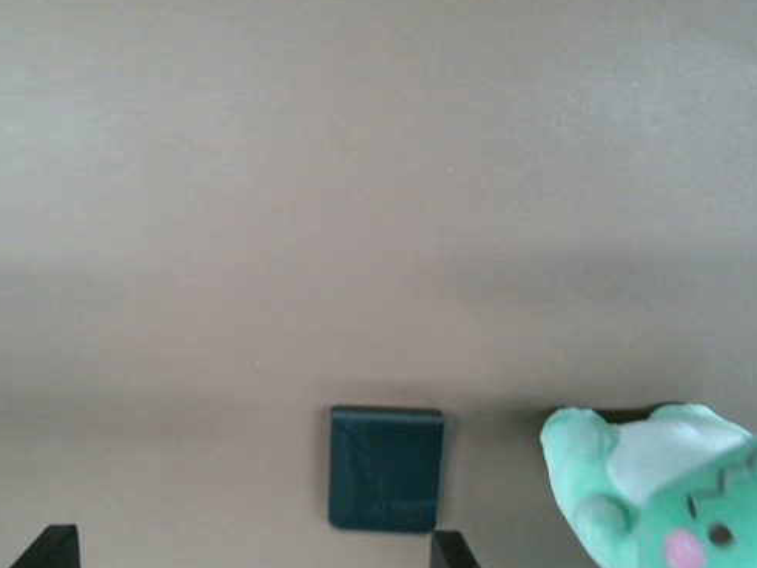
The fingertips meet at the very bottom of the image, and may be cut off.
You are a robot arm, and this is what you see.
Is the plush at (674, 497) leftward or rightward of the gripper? Right.
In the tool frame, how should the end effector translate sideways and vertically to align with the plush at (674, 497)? Right: 6.7 inches; down: 0.9 inches.
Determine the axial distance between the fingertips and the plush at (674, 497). 3.3 inches.
